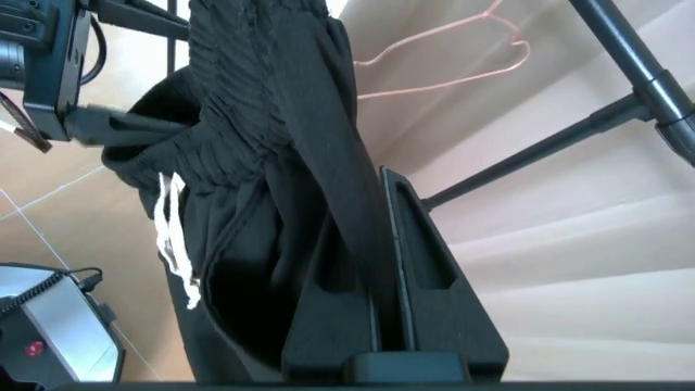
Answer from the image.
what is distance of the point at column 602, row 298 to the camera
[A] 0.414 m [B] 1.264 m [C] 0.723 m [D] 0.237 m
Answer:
C
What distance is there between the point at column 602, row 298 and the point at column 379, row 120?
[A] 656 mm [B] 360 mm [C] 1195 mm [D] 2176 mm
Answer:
A
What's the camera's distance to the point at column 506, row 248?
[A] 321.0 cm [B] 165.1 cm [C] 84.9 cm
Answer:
C
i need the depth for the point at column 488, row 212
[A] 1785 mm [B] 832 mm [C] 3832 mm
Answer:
B
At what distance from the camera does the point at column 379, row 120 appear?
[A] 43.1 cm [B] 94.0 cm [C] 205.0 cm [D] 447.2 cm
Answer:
B
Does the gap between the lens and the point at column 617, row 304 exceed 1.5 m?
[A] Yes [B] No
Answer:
B
